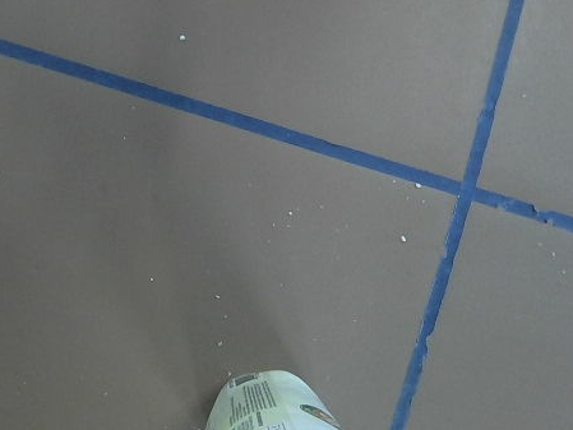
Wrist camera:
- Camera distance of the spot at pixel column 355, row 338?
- 0.396 metres
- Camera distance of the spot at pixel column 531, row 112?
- 0.422 metres
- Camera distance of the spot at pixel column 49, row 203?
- 0.381 metres
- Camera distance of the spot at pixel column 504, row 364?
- 0.406 metres
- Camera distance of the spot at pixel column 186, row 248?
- 0.388 metres
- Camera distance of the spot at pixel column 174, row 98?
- 0.395 metres
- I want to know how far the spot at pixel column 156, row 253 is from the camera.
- 0.386 metres
